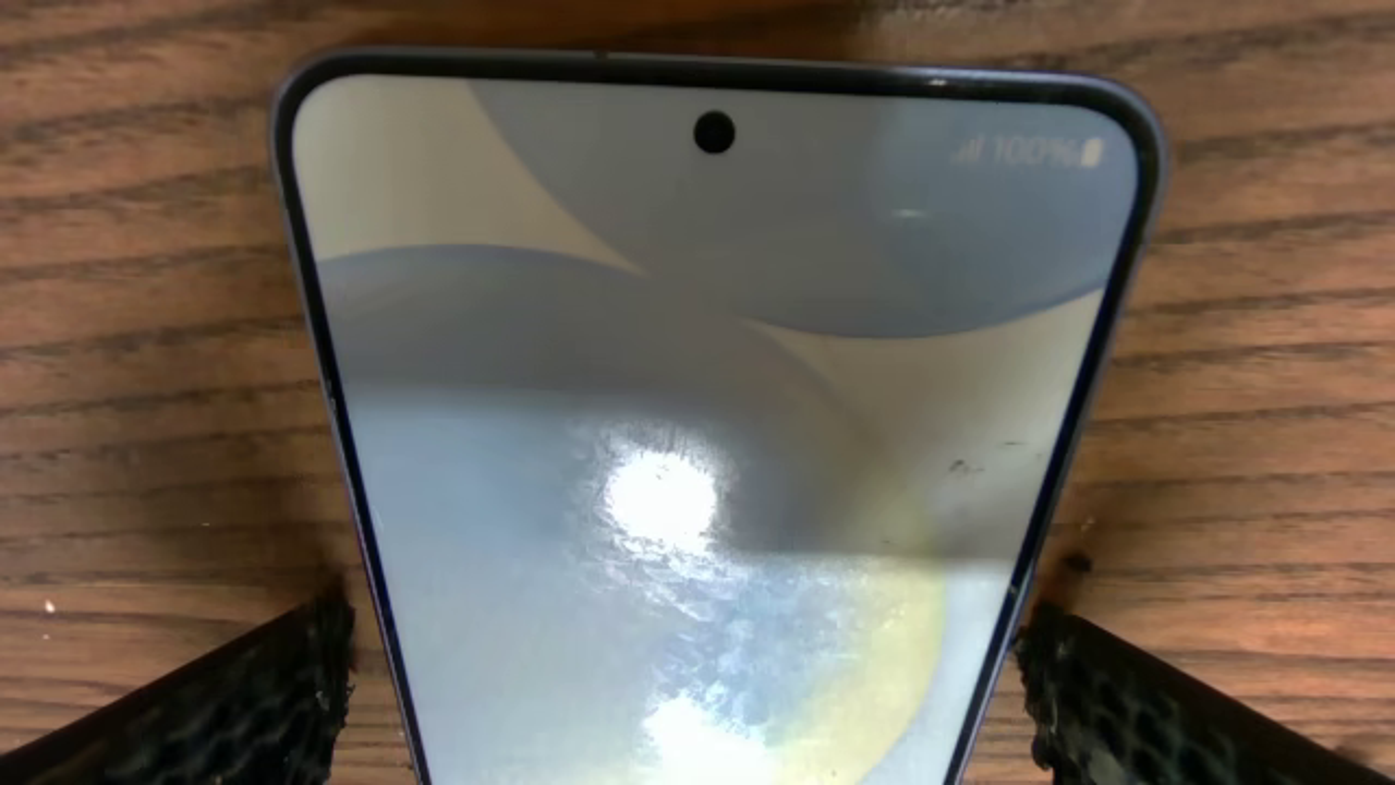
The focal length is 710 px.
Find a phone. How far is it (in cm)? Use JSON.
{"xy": [713, 291], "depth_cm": 6.5}
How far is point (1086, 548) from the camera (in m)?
0.086
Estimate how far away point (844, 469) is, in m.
0.075
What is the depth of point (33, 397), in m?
0.078
